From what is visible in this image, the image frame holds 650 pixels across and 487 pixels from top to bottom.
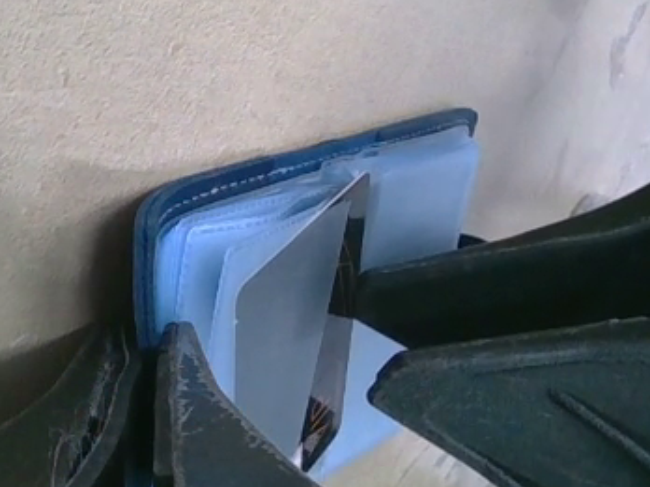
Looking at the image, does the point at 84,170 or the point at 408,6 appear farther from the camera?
the point at 408,6

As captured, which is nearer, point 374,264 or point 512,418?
point 512,418

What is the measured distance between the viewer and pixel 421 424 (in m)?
0.18

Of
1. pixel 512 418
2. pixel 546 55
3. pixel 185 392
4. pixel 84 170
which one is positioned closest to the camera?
pixel 185 392

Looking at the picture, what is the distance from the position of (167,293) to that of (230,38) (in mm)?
49

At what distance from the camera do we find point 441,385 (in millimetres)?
173

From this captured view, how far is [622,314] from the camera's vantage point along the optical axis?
0.22 meters

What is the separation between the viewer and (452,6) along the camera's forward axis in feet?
0.73

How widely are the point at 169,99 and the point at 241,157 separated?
28 millimetres

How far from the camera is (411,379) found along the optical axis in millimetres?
172

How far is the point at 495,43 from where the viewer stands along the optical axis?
0.26 metres

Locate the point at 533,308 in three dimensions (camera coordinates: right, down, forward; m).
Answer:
(0.051, 0.016, 0.214)

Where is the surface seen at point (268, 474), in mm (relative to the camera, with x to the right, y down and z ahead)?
(-6, 23, 82)

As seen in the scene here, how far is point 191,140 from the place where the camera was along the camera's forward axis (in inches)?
5.82

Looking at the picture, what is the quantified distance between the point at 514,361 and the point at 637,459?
1.40 inches

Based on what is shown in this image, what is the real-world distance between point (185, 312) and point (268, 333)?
0.03 m

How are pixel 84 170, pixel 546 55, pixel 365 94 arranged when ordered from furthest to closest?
pixel 546 55 > pixel 365 94 > pixel 84 170

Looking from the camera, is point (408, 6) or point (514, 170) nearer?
point (408, 6)

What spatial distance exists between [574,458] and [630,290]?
54mm

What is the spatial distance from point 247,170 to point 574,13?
0.632 feet

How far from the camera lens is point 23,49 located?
10.9cm

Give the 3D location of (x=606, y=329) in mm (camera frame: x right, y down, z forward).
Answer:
(55, 17, 174)

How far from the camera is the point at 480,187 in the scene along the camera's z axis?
292mm
